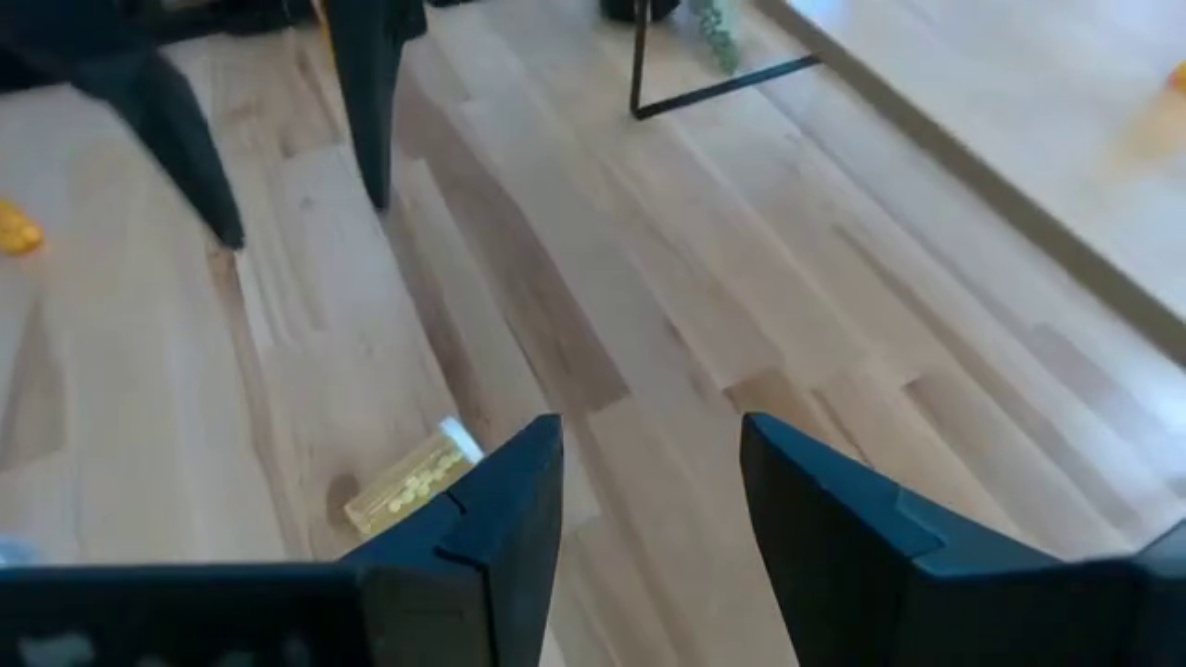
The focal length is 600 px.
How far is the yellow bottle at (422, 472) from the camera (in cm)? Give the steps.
True span: about 6.9 cm
Endpoints: (356, 528), (470, 433)
Apparent span = sqrt((470 - 356)^2 + (528 - 433)^2) = 148 px
Depth = focal length * true span / apparent span = 600 * 6.9 / 148 = 28.0 cm
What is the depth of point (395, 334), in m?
0.342
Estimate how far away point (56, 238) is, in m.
0.371
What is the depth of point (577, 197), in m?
0.408
